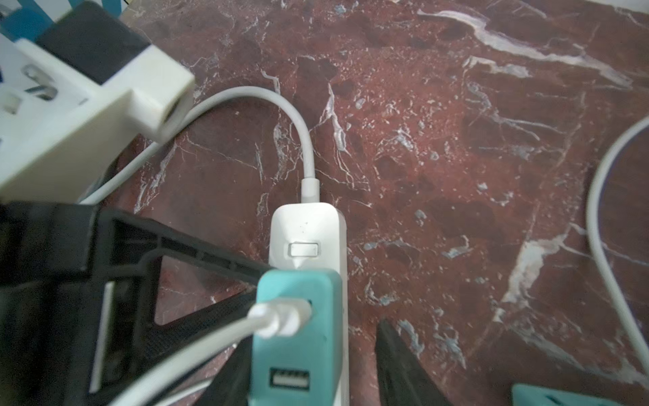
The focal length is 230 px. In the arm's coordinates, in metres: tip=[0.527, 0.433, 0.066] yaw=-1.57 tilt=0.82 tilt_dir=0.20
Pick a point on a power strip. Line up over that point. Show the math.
Power strip: at (307, 226)
Where the gripper would land: (320, 330)
Gap right in the image ≈ -0.010 m
Gap up in the image ≈ 0.045 m
Image right, in the arm's axes = (cos(yaw), sin(yaw)) = (cos(-1.57), sin(-1.57)) = (0.001, -1.000)
Image up, in the arm's axes = (-sin(yaw), cos(yaw)) = (1.000, 0.001)
Move = gap right × image right + gap up × image up = -0.010 × (0.001, -1.000) + 0.045 × (1.000, 0.001) = (0.045, 0.010) m
New position = tip + move = (0.527, 0.433) + (0.045, 0.010) = (0.572, 0.443) m
Length of the move = √(0.045² + 0.010²) = 0.046 m
Already lined up (within 0.02 m)? 0.046 ≥ 0.02, so no
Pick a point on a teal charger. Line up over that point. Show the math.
Teal charger: at (298, 362)
Where the gripper would land: (320, 330)
Gap right in the image ≈ 0.000 m
Gap up in the image ≈ -0.004 m
Image right, in the arm's axes = (cos(yaw), sin(yaw)) = (cos(-1.57), sin(-1.57)) = (0.001, -1.000)
Image up, in the arm's axes = (-sin(yaw), cos(yaw)) = (1.000, 0.001)
Move = gap right × image right + gap up × image up = 0.000 × (0.001, -1.000) + (-0.004) × (1.000, 0.001) = (-0.004, 0.000) m
New position = tip + move = (0.527, 0.433) + (-0.004, 0.000) = (0.523, 0.433) m
Length of the move = √((-0.004)² + 0.000²) = 0.004 m
Already lined up (within 0.02 m)? 0.004 < 0.02, so yes
